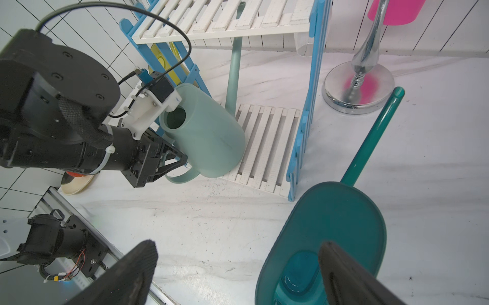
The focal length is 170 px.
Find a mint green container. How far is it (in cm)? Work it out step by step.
Pixel: (206, 131)
Edge pixels: (197, 87), (208, 177)
Size in pixels = sqrt((208 - 197)**2 + (177 - 87)**2) = 91 px
Real size ~ 16.8 cm
Depth = focal length * real size / size in pixels = 170 * 16.8 / 91 = 31.4 cm
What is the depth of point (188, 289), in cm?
35.2
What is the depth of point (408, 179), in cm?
32.3
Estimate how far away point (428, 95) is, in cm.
37.7
